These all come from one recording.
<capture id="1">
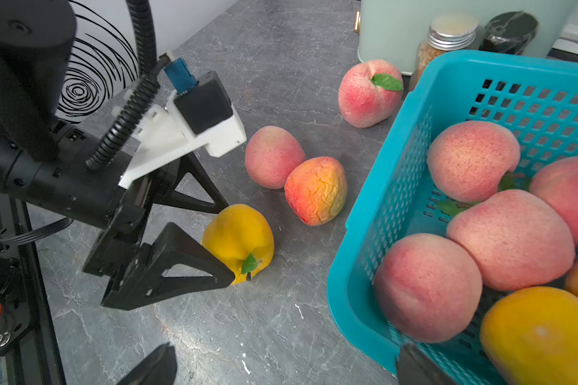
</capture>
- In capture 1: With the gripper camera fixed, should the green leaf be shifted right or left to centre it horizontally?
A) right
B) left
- B) left
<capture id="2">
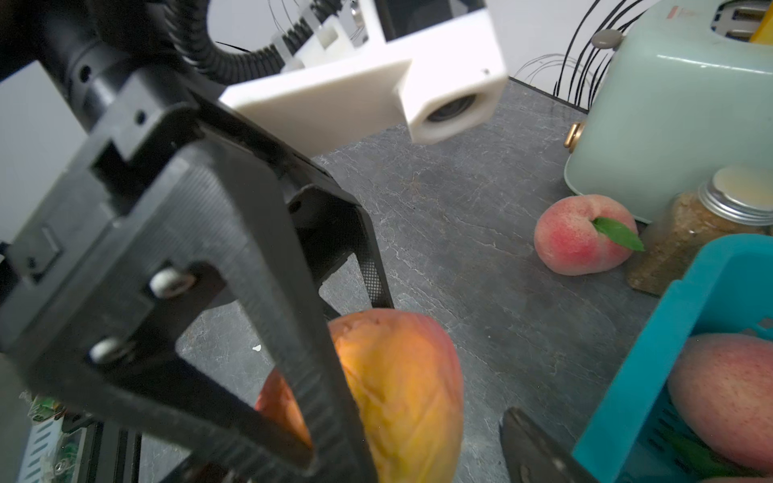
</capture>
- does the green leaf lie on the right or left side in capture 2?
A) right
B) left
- A) right
